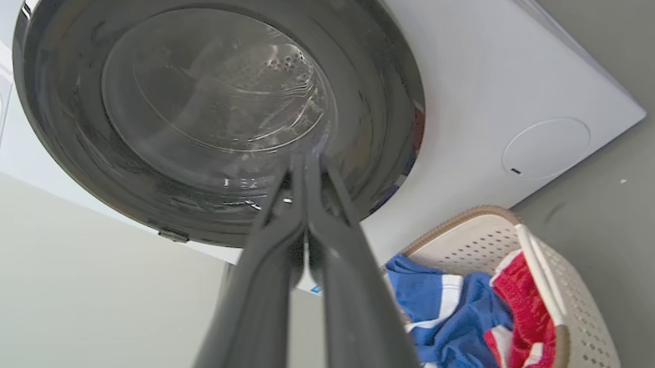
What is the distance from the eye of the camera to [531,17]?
0.432 meters

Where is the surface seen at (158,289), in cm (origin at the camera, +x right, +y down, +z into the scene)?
(-53.6, 33.4, 130.8)

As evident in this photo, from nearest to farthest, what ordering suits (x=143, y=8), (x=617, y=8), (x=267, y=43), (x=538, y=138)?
(x=143, y=8), (x=267, y=43), (x=538, y=138), (x=617, y=8)

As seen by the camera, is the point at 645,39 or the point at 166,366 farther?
the point at 166,366

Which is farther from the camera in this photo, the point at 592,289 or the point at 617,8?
the point at 617,8

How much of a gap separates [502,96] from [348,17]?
0.235 meters

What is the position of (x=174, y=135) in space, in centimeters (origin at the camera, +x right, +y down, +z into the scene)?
(-22.4, -7.1, 58.6)

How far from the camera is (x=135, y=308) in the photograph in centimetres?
122.2

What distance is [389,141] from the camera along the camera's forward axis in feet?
1.630

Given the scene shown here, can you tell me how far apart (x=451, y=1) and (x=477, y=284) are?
377 mm

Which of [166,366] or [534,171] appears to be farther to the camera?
[166,366]

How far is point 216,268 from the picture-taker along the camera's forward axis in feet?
5.008

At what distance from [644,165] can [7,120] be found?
2.773 feet

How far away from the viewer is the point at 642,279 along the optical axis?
0.509m

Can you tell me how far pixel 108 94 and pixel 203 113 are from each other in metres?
0.122

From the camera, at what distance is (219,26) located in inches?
17.69

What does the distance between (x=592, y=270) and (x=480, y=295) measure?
0.470ft

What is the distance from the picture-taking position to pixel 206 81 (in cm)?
51.8

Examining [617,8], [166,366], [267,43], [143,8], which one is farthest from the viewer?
[166,366]

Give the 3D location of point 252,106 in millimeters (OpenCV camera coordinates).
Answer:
(-104, -106, 550)

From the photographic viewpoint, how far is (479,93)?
50.3cm

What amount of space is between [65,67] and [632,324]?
0.711 meters

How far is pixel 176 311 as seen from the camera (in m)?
1.307
